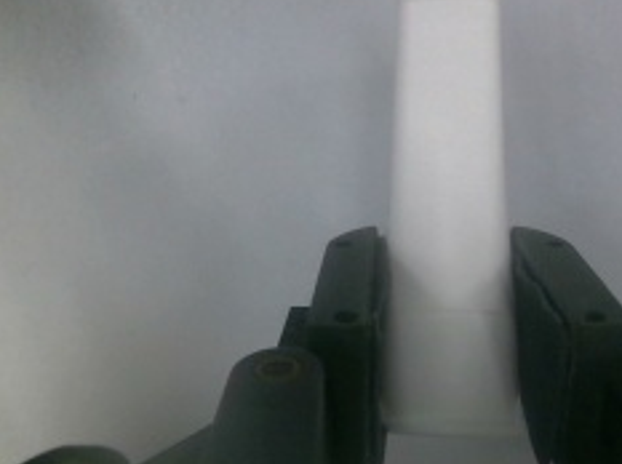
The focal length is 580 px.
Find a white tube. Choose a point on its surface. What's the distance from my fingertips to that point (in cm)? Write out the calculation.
Where the fingertips would meet: at (437, 272), depth ≈ 11.2 cm
White tube: at (449, 393), depth ≈ 7.7 cm
Ahead = object depth - fingertip depth = 7.7 - 11.2 = -3.5 cm
Right of the fingertips ≈ -0.1 cm
Down from the fingertips ≈ 1.4 cm
Distance = sqrt(ahead^2 + right^2 + down^2) = sqrt((-3.5)^2 + (-0.1)^2 + 1.4^2) = 3.8 cm
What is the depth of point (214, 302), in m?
0.14
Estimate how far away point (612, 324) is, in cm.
6.6
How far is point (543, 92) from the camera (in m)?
0.14
